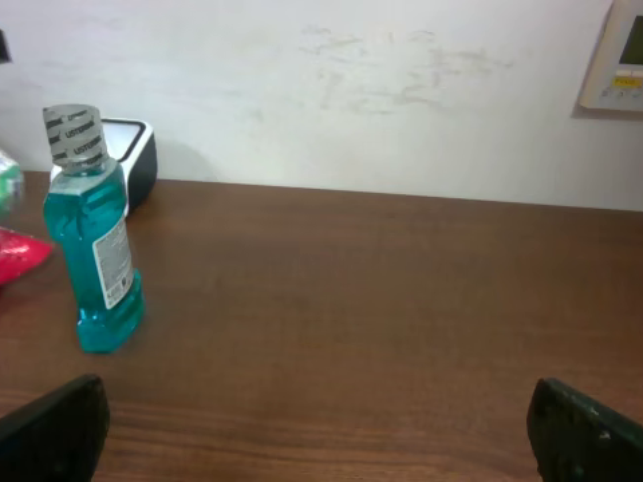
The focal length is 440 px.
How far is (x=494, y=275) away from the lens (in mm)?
463

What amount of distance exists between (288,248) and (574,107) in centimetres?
42.6

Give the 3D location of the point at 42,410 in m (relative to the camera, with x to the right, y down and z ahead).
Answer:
(-0.048, 0.029, 0.073)

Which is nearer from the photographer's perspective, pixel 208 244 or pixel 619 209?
pixel 208 244

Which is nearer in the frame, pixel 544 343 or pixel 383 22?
pixel 544 343

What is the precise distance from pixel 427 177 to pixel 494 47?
18.5 cm

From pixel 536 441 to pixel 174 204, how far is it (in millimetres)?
532

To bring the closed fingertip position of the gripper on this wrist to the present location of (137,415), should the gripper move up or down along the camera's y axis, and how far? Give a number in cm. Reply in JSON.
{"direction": "down", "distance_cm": 8.0}

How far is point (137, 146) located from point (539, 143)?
0.531 m

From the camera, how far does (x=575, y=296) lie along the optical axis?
17.29 inches

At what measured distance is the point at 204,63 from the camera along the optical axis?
1.819 feet

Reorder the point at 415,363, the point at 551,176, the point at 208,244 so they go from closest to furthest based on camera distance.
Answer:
1. the point at 415,363
2. the point at 208,244
3. the point at 551,176

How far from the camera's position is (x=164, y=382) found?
308 mm

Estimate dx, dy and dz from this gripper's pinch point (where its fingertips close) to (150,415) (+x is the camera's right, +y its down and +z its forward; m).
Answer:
(-0.111, 0.080, 0.188)

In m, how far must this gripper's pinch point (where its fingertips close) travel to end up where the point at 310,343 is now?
0.264

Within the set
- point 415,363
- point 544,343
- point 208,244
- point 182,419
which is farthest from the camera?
point 208,244

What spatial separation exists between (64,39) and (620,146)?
2.473 feet

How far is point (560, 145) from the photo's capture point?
1.978 feet

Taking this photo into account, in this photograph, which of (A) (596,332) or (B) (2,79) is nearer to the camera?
(A) (596,332)

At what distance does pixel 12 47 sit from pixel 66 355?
45.1cm

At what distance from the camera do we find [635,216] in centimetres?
63.0

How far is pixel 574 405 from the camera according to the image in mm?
80

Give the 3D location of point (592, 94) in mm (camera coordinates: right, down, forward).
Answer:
(352, -191, 563)

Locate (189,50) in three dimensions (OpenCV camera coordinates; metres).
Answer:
(-0.168, -0.242, 0.546)

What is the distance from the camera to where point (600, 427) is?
0.238ft

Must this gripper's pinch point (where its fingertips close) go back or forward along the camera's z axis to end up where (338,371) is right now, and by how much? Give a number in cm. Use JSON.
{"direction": "forward", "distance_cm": 23.3}

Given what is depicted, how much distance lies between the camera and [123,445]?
0.264 meters
